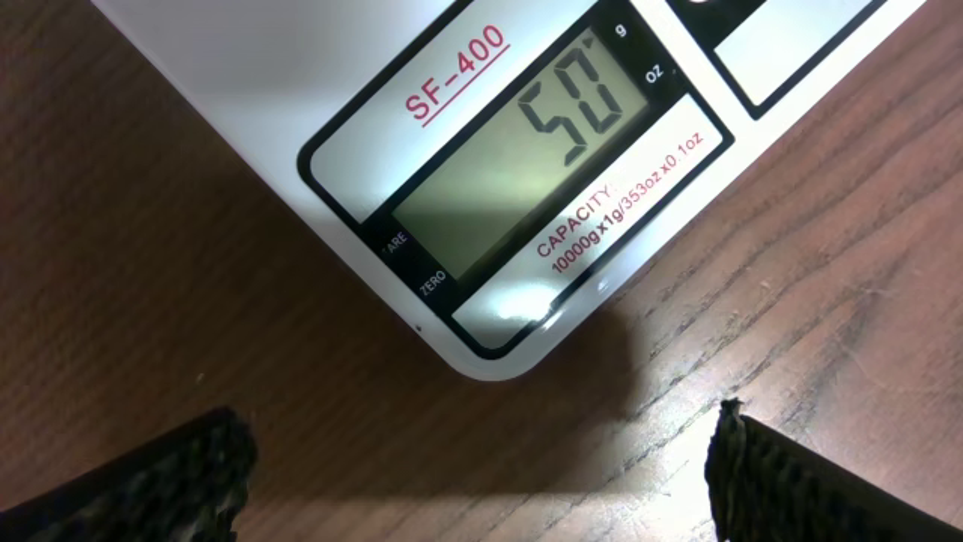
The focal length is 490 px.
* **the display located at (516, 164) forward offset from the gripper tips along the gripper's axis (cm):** 2.4
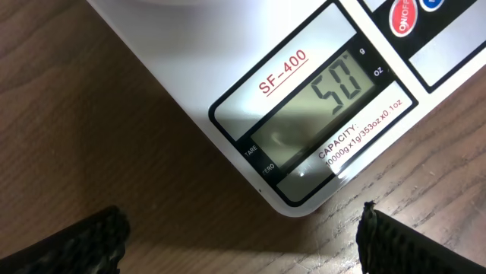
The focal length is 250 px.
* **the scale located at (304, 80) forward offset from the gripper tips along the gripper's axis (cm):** 2.8
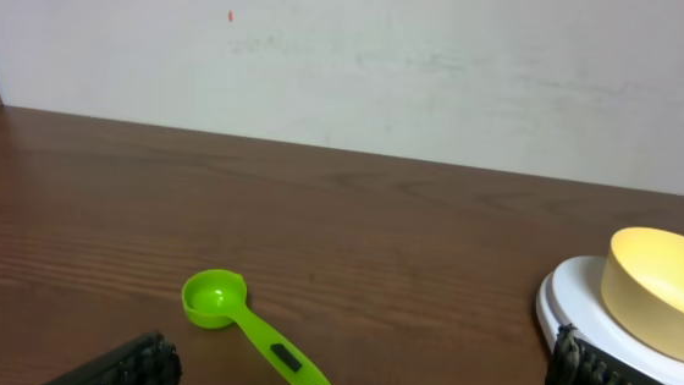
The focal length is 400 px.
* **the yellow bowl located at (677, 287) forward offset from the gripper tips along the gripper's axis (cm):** 20.5
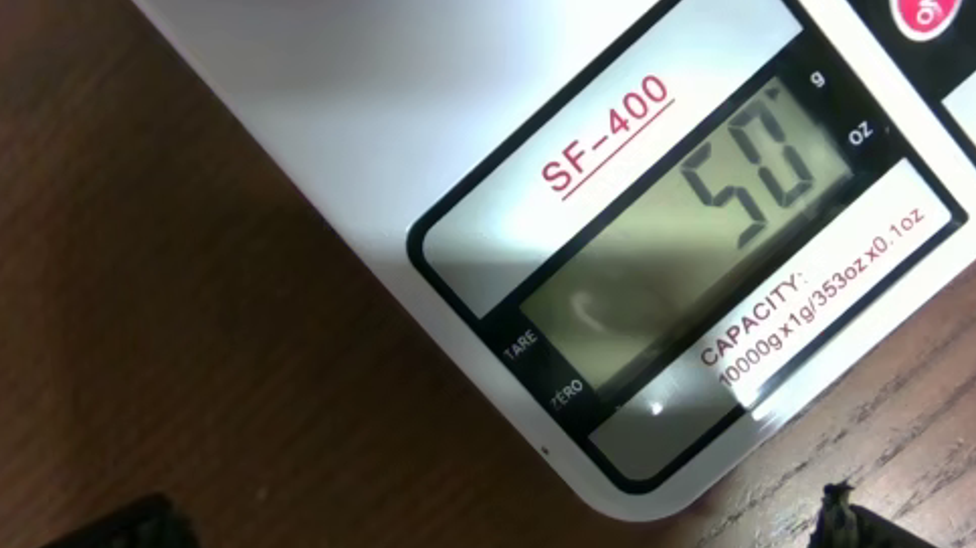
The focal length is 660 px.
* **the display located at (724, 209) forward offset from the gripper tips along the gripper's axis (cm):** 2.6
